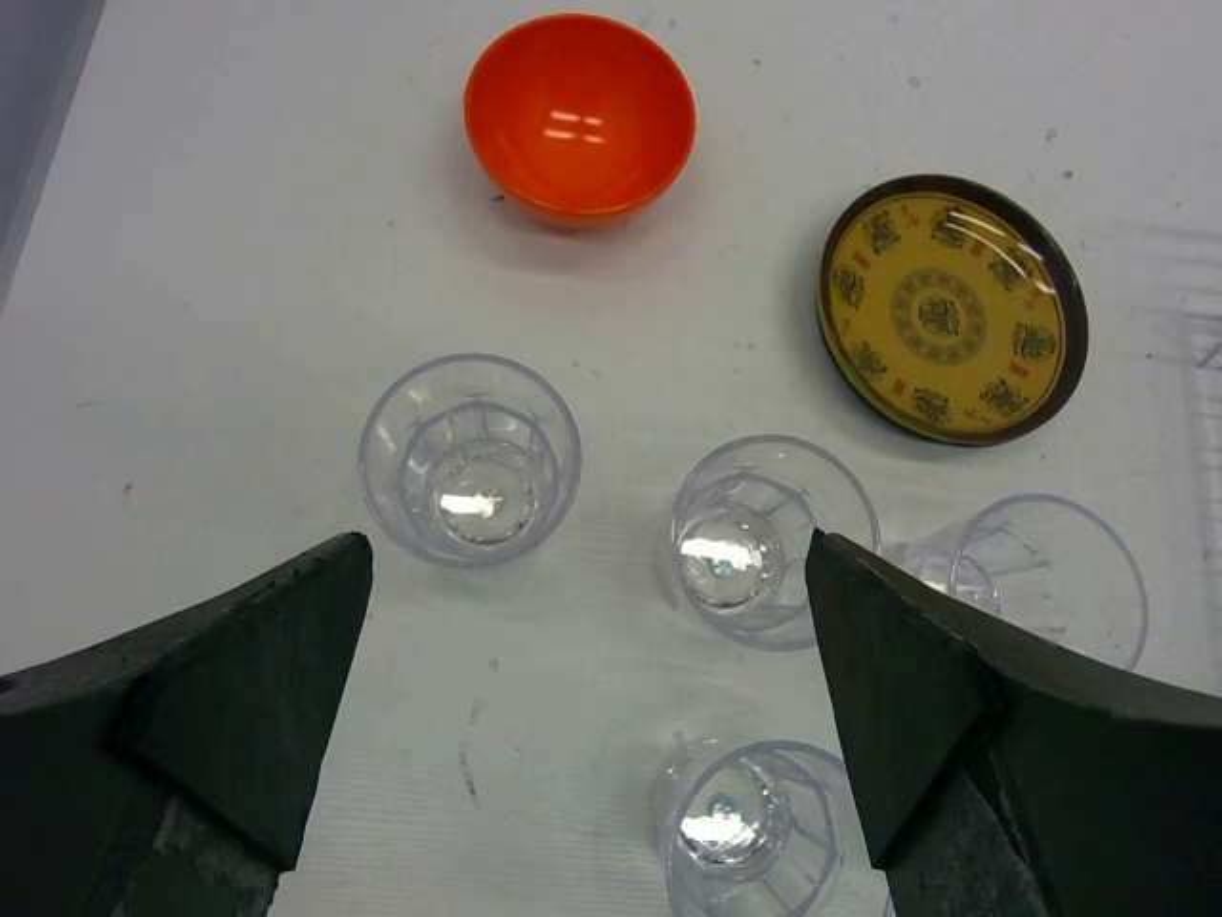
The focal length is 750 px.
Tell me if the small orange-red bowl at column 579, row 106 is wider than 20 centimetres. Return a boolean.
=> False
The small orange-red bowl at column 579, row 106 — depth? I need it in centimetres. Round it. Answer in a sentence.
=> The distance between the lens and the small orange-red bowl at column 579, row 106 is 38 centimetres.
